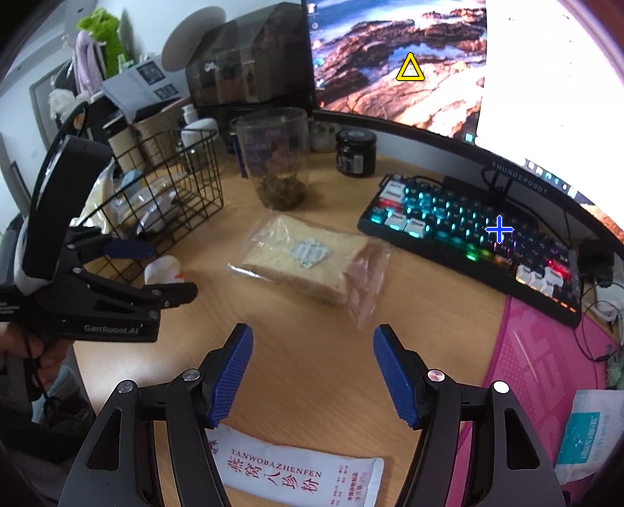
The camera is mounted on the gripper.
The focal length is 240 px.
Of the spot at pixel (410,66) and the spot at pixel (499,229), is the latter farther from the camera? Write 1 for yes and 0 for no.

1

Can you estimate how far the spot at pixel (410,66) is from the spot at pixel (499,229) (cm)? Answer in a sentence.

My estimate is 20.8 centimetres.

